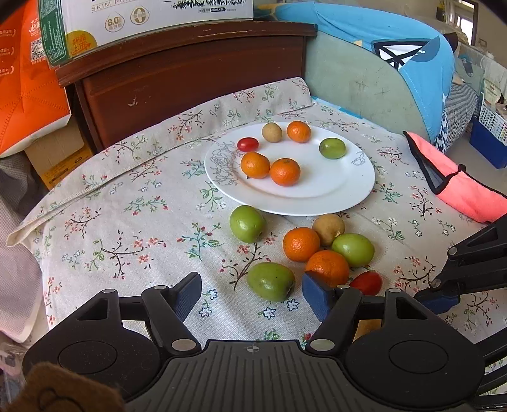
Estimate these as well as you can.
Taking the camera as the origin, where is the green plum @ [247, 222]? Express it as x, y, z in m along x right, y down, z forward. (-0.005, 0.003, 0.192)
